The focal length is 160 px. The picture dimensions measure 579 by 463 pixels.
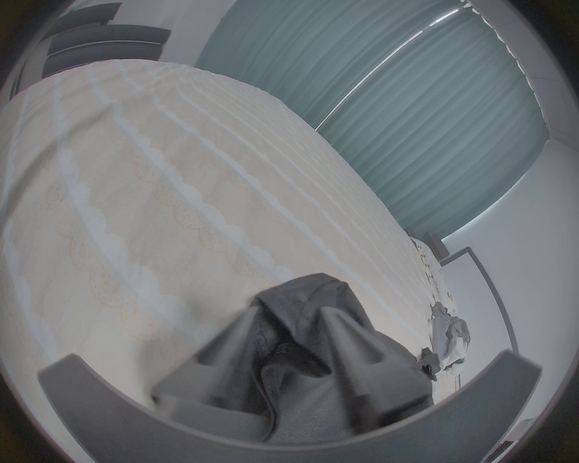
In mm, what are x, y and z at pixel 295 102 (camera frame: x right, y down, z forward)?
(59, -1121, 1119)

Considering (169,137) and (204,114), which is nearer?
(169,137)

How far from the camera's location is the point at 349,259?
236mm

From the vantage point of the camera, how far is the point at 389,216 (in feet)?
2.929

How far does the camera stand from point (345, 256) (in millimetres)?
232

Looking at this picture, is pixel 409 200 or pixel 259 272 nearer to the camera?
pixel 259 272

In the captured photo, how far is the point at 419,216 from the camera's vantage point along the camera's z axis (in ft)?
4.206

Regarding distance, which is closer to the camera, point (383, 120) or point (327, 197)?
point (327, 197)

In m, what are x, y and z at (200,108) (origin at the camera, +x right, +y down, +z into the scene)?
(-0.157, -0.219, 0.211)

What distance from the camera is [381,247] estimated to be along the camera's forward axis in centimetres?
39.1

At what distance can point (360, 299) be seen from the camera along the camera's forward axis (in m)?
0.195

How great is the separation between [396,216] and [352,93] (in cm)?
119.5

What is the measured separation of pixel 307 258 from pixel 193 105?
319 mm

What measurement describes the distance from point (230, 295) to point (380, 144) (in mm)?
1501

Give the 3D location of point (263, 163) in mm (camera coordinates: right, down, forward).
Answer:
(-40, -105, 230)

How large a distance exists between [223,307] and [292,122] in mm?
740

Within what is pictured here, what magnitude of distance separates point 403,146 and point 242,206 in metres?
1.501

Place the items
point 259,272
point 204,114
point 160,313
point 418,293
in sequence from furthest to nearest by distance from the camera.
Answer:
point 418,293 > point 204,114 > point 259,272 > point 160,313

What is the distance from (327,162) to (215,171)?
1.581 ft

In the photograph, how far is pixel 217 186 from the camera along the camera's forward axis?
0.147m

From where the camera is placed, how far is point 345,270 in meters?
0.210

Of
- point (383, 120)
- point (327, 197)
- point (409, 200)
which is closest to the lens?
point (327, 197)

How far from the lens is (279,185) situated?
0.731ft
